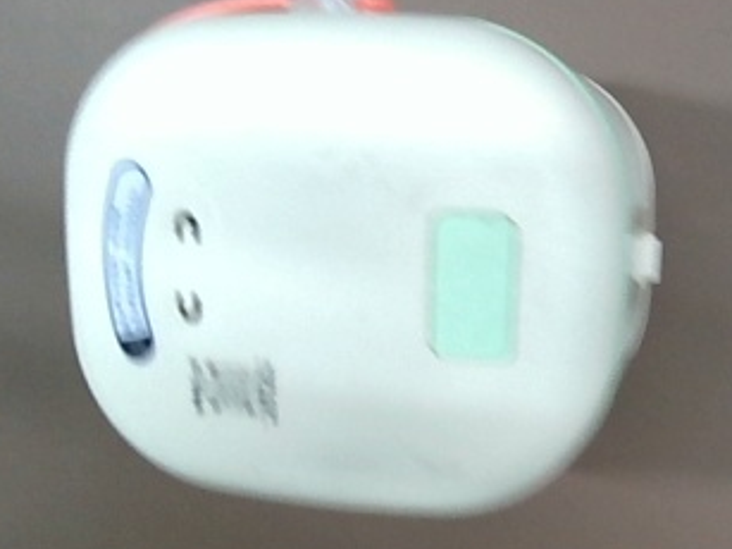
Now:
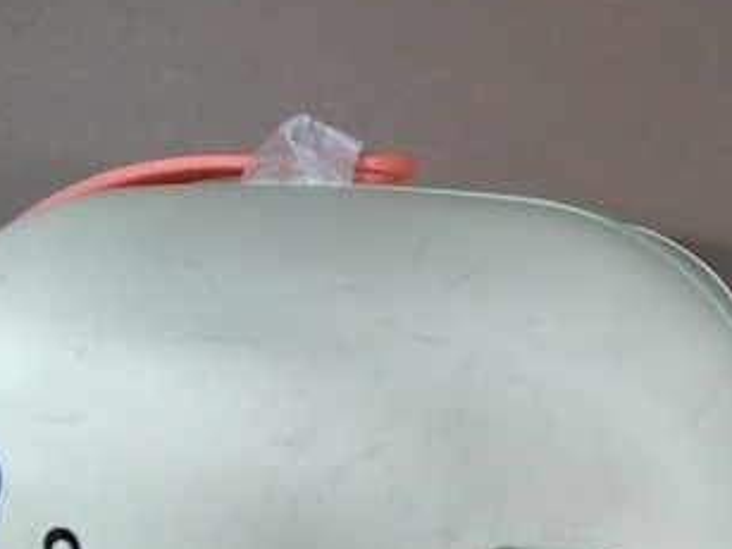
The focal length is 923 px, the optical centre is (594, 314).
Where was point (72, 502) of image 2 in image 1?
[192, 197]
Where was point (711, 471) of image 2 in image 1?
[566, 162]
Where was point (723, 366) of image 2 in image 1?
[576, 105]
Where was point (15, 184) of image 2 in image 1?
[87, 42]
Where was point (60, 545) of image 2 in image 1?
[186, 224]
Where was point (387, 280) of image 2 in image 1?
[381, 53]
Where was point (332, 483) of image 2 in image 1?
[350, 171]
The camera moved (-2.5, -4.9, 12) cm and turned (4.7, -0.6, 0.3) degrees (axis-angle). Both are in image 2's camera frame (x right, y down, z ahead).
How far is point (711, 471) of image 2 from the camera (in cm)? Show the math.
In image 1: (566, 162)
Lens distortion: small
Corrected for the turn = (566, 162) rotated by (-4.7, 0.6, -0.3) degrees = (575, 239)
Shift in y = 239 − 471 = -232 px
Pixels from centre = 239 − 314 = -75 px
Depth = (focal length × move down − pixels from centre × move ahead) ÷ shift = (923 × (-4.9) − (-75) × 12) ÷ (-232) = (-4522.7 − (-900)) ÷ (-232) = -3622.7 ÷ (-232) = 15.6 cm
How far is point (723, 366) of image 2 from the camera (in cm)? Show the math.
In image 1: (576, 105)
Lens distortion: small
Corrected for the turn = (576, 105) rotated by (-4.7, 0.6, -0.3) degrees = (585, 183)
Shift in y = 183 − 366 = -183 px
Pixels from centre = 183 − 314 = -131 px
Depth = (focal length × move down − pixels from centre × move ahead) ÷ shift = (923 × (-4.9) − (-131) × 12) ÷ (-183) = (-4522.7 − (-1572)) ÷ (-183) = -2950.7 ÷ (-183) = 16.1 cm
